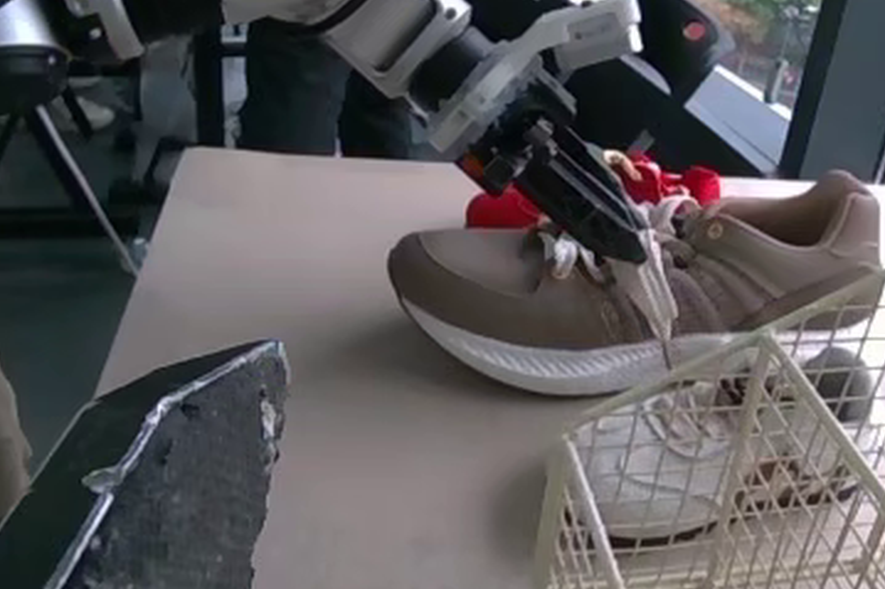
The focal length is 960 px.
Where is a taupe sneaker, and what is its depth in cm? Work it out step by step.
Position in the image: (521, 306)
Endpoints: (420, 326), (879, 260)
Size in the image = √((879 - 420)² + (326 - 260)²) = 464 px
Physical size ≈ 23.2 cm
Distance from the camera = focal length · physical size / size in the image = 960 · 23.2 / 464 = 48.0 cm
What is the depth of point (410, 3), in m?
0.440
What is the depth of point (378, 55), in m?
0.452
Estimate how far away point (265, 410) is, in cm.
9.7
